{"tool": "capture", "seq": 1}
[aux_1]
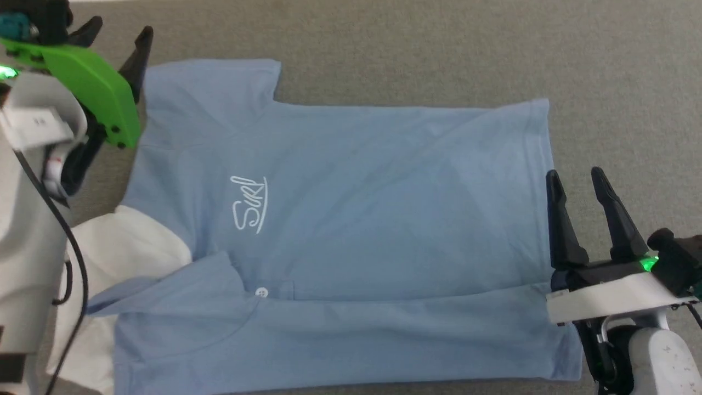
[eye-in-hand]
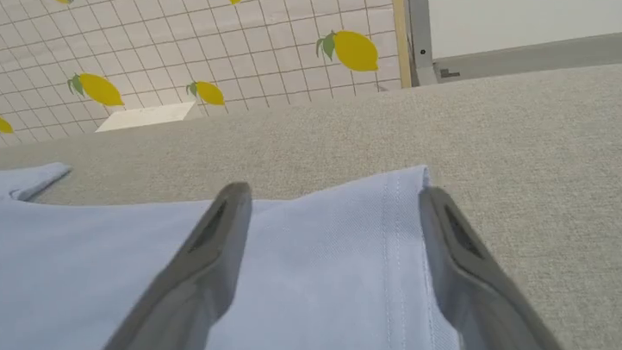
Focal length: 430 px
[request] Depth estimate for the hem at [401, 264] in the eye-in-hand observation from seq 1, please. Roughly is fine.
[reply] ~20cm
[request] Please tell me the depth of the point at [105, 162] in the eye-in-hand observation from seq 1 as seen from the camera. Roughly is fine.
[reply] ~34cm
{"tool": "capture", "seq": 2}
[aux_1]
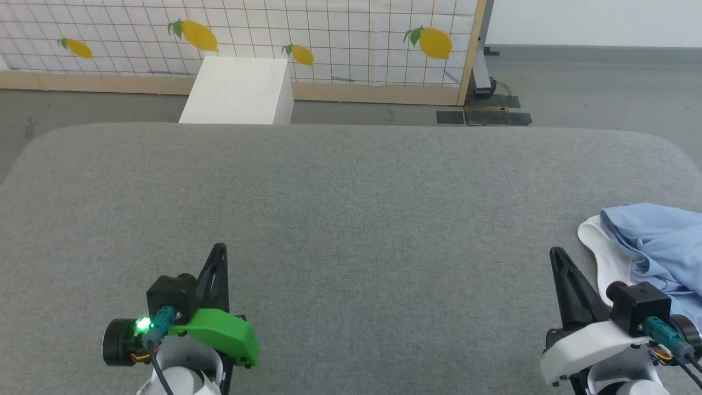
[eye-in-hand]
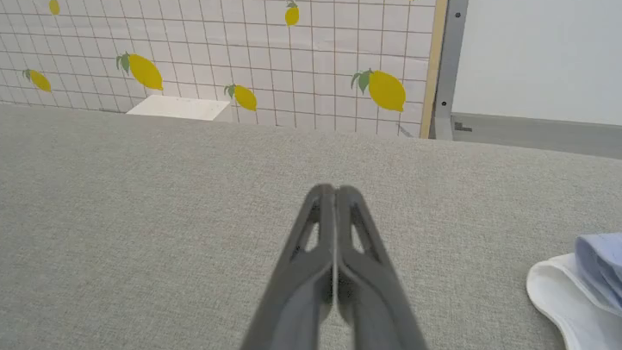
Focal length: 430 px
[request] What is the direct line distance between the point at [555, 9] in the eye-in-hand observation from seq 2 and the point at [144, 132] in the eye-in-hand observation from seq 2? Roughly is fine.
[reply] ~83cm
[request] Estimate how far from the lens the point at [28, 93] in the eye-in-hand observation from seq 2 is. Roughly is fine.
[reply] ~110cm
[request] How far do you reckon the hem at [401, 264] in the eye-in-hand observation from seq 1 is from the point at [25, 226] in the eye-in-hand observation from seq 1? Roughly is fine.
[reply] ~25cm
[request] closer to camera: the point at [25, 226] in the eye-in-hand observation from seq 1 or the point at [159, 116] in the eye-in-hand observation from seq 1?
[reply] The point at [25, 226] in the eye-in-hand observation from seq 1
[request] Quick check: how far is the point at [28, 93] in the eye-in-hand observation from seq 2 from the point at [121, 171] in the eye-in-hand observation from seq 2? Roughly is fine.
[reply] ~95cm
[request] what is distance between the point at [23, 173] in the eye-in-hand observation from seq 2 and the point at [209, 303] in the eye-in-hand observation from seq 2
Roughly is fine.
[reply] ~24cm
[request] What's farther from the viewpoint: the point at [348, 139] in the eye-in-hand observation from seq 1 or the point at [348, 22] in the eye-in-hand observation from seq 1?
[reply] The point at [348, 22] in the eye-in-hand observation from seq 1
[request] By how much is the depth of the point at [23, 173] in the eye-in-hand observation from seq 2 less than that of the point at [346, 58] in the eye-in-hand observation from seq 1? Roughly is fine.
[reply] 40cm
